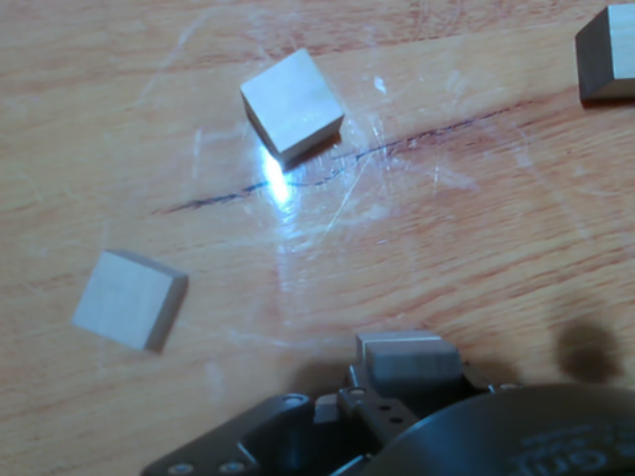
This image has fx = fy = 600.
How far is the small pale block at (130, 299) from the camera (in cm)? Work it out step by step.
Real span ≈ 3.8 cm
Endpoints: (88, 282), (174, 317)
Span in the image = √((174 - 88)² + (317 - 282)²) = 93 px
Depth = focal length · real span / span in the image = 600 · 3.8 / 93 = 24.5 cm
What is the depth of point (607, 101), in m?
0.258
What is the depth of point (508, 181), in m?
0.257
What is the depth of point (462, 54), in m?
0.259
